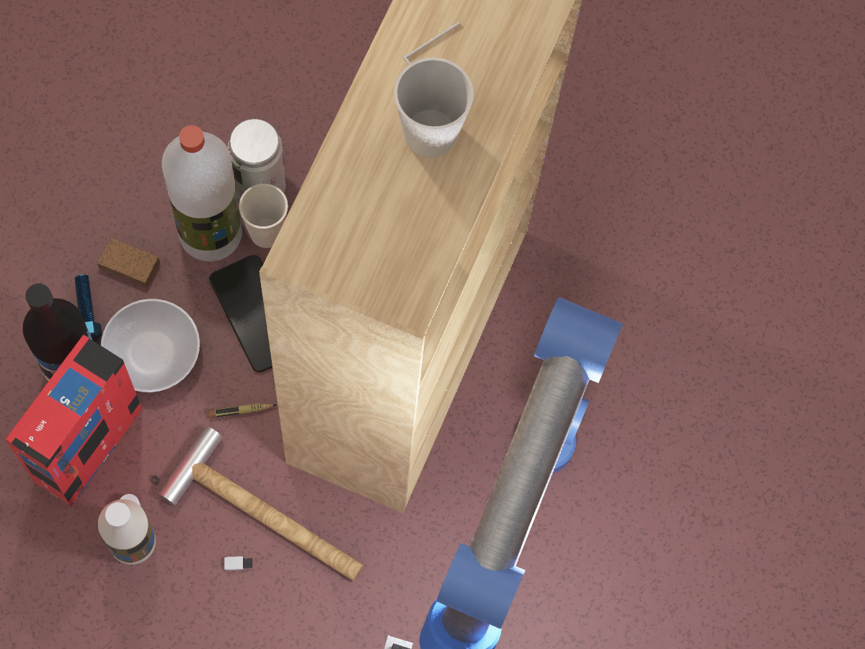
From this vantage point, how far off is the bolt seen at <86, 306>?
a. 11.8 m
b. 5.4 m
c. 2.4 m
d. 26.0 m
c.
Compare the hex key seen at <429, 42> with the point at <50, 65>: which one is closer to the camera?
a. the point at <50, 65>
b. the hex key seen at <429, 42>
b.
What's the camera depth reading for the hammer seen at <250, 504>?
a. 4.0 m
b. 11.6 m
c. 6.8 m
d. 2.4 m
d.
